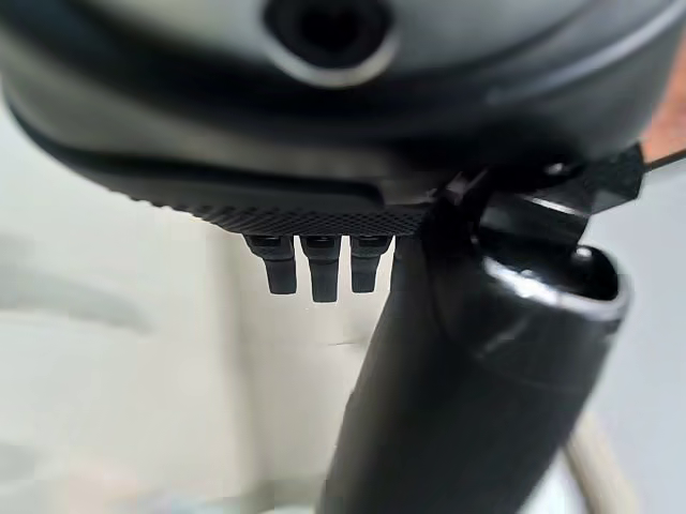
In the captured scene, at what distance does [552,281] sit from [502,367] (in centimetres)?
2.0

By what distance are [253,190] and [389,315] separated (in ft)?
0.147

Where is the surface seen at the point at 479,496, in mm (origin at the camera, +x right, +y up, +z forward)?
(31, -58, 83)

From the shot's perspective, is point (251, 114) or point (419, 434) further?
point (419, 434)

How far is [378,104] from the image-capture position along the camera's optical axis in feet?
0.172

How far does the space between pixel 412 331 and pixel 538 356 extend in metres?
0.026

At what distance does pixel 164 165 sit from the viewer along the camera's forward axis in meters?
0.062

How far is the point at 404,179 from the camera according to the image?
0.064 meters

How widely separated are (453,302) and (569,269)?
2.5cm

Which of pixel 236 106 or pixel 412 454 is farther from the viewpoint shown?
pixel 412 454

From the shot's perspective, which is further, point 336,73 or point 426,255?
point 426,255

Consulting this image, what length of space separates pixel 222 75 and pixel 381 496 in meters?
0.110

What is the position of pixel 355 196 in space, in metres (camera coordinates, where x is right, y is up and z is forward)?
(-0.001, 0.016, 0.069)

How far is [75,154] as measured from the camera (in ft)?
0.199

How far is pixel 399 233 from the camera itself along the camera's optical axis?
0.089 m

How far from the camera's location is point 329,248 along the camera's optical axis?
0.424 feet

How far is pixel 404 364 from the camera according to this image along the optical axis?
7.9 centimetres

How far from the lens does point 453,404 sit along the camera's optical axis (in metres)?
0.073

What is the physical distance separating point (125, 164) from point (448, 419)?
0.086m

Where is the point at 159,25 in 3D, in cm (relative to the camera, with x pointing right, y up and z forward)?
(-2.8, 3.4, 4.5)

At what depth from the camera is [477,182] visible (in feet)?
0.207
